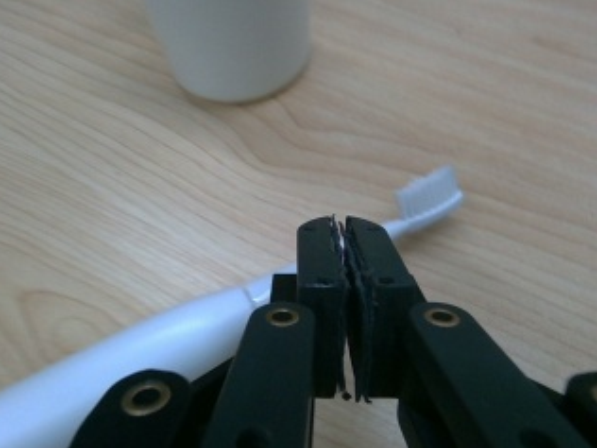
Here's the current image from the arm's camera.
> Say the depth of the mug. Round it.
~17 cm
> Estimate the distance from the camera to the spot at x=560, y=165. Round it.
~16 cm
